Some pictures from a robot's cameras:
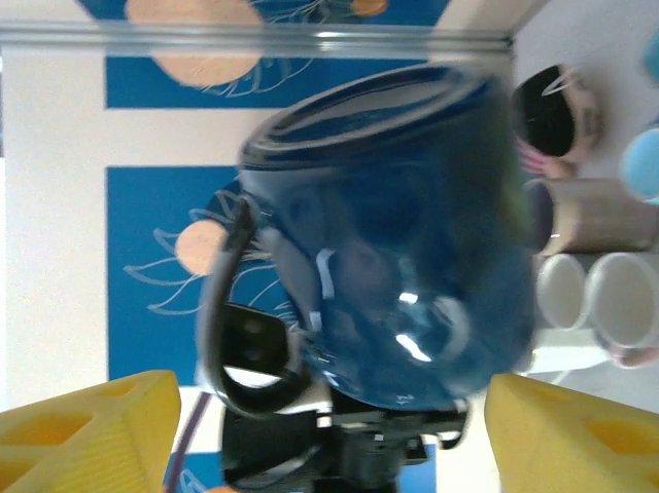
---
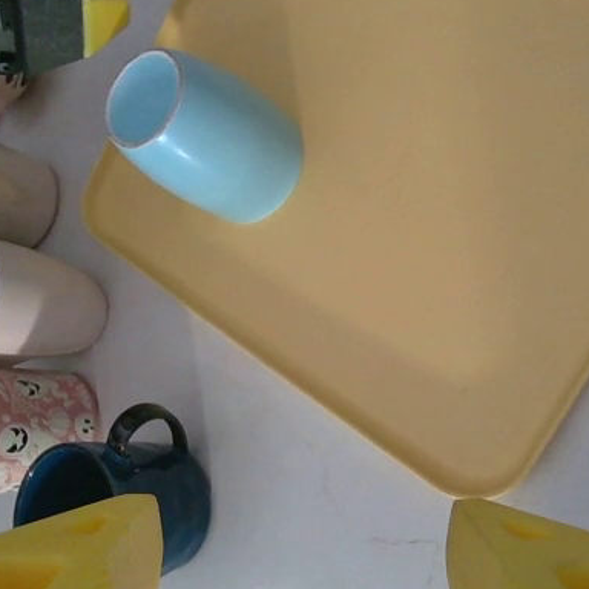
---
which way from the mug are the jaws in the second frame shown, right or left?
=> right
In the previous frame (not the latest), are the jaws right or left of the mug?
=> left
